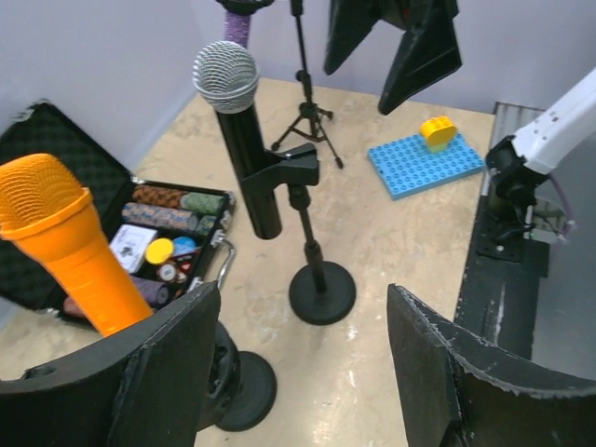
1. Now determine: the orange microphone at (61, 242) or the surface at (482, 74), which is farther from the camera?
The surface at (482, 74) is the more distant one.
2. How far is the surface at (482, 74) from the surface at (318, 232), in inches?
19.4 in
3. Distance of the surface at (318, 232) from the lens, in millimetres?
Around 726 mm.
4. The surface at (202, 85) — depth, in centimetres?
Looks like 31.3 cm.
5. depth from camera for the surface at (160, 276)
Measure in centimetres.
It's about 69.6 cm away.
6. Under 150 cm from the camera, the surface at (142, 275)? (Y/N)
Y
